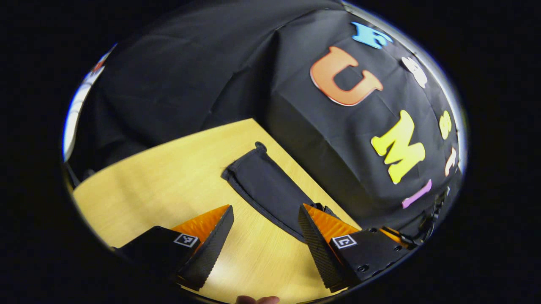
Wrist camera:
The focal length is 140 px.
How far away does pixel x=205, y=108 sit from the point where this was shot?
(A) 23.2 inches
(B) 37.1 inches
A

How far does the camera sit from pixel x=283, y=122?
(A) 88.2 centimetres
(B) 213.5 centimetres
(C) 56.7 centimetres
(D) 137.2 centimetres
C

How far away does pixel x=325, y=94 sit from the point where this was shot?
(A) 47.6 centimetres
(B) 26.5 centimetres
A

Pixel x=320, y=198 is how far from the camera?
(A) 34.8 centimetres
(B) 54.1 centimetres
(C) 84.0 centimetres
B

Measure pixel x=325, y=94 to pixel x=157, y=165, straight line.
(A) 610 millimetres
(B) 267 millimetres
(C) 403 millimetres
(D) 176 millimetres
A

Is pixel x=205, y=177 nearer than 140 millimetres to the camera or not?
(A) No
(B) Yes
A

